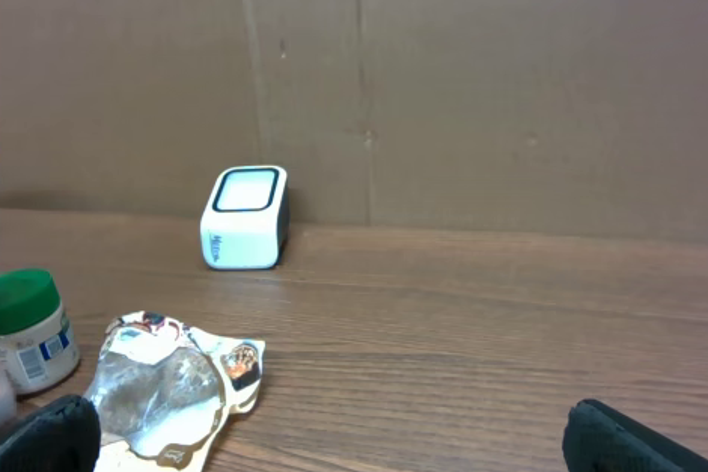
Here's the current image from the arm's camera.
Query: Please say if the barcode at (29, 355) is on the left or right of the tool.
Result: left
Query: Would a 4 inches advance of the TCP along its approach vector fall short of the green ribbed cap?
Result: yes
Query: left or right to line up w/ the green ribbed cap?
Result: left
Query: What's the range from the camera to the barcode at (29, 355)? Roughly is fine. Spell it out.
Result: fifteen inches
